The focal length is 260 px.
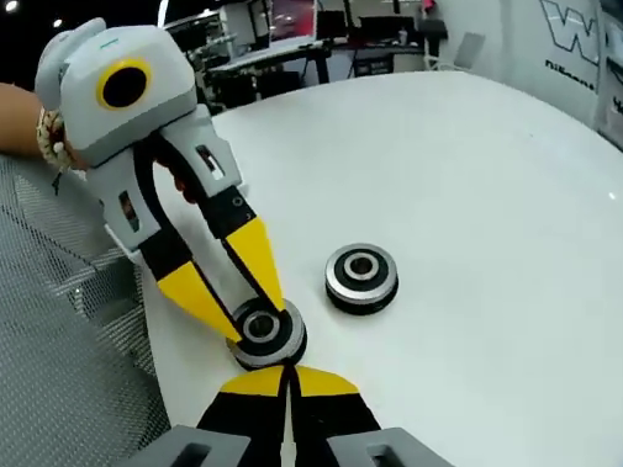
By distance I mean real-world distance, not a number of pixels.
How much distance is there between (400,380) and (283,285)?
0.094m

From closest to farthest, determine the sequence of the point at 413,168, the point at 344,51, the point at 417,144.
the point at 413,168 → the point at 417,144 → the point at 344,51

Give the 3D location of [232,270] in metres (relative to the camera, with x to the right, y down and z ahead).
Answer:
(-0.057, 0.027, 0.181)

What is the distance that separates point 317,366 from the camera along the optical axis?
12.6 cm

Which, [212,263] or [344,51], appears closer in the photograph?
[212,263]

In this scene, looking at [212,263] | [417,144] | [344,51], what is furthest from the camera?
[344,51]

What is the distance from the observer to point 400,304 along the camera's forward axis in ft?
0.482

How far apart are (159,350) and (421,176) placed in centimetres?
26.9

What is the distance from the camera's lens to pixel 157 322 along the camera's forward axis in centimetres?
15.2

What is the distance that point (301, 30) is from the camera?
0.540 meters

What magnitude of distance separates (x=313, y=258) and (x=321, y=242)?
0.054 ft

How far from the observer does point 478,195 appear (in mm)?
215

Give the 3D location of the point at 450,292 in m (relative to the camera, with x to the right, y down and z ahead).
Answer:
(0.090, 0.037, 0.147)

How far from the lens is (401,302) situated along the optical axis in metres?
0.148

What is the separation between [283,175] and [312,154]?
5.4 centimetres

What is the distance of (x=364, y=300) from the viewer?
13.5 cm

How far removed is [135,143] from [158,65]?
50mm

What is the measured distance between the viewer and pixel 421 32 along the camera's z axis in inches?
65.69

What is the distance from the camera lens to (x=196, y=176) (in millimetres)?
129

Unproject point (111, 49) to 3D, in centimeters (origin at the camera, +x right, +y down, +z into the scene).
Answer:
(-8.8, -8.5, 6.9)

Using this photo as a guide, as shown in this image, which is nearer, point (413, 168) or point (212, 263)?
point (212, 263)

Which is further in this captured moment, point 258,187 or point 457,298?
point 258,187

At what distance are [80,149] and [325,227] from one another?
0.576ft
